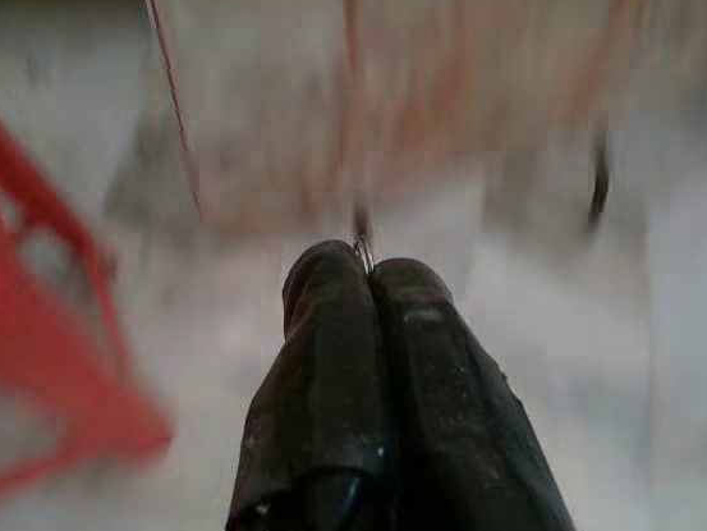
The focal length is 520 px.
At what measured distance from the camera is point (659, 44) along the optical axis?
1.833 feet

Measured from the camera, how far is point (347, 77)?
1.353 feet

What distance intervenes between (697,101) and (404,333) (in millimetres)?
851

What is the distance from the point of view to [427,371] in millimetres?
61

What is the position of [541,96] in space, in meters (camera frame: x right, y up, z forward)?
(0.201, 0.181, 0.546)

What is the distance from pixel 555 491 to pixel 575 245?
3.044 ft

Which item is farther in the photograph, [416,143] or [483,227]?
[483,227]

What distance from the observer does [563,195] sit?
95.9cm

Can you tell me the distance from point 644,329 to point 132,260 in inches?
33.30

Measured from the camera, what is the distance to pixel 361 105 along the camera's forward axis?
1.460ft

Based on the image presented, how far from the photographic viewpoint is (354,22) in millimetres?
372

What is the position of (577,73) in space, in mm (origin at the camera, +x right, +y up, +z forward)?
(238, 205, 540)

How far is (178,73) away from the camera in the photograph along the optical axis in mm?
350

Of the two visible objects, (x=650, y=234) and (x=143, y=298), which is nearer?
(x=143, y=298)

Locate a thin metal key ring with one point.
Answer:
(363, 248)

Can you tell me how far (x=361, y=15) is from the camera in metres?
0.370

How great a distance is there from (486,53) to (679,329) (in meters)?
0.657

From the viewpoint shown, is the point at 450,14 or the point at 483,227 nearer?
the point at 450,14
